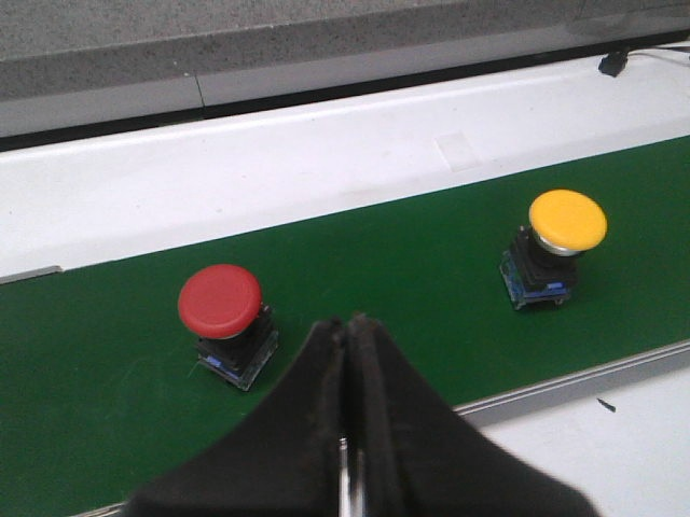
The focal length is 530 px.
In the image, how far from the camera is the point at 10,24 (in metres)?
0.44

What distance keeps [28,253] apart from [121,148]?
0.12m

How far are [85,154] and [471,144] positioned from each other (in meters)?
0.35

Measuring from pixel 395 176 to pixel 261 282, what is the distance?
0.617 feet

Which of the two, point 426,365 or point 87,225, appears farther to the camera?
point 87,225

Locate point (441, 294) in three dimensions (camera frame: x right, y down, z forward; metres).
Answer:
(0.059, 0.037, 0.328)

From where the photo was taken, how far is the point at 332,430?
7.8 cm

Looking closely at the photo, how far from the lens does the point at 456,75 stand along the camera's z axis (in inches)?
21.88

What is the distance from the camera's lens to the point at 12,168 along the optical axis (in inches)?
18.66

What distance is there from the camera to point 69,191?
0.46 metres

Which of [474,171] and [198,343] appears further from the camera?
[474,171]

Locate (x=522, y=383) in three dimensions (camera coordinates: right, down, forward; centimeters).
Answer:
(9.8, 8.3, 29.6)

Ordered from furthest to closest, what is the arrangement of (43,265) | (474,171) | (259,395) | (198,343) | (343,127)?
(343,127)
(474,171)
(43,265)
(259,395)
(198,343)

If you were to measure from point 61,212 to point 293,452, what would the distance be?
0.45 m

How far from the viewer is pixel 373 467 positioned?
0.07 meters

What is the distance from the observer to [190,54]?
0.45 metres

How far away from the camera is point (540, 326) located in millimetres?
315

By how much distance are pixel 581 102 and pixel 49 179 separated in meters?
0.50

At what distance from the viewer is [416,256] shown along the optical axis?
1.131 feet

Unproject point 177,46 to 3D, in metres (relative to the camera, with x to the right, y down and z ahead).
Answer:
(-0.139, -0.155, 0.438)

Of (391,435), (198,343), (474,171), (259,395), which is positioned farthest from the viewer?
(474,171)

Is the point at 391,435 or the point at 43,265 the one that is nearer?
the point at 391,435

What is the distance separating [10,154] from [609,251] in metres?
0.50
